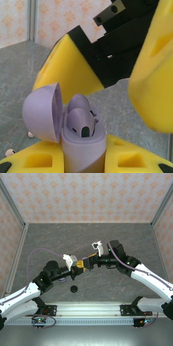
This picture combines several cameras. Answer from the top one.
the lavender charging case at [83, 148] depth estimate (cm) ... 6.6
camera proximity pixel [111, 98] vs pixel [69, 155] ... pixel [69, 155]
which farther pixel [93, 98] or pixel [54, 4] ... pixel [54, 4]
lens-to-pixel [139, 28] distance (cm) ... 11.7
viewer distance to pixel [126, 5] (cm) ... 10.9
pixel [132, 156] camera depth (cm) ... 7.0
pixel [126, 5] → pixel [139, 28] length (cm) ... 1.8
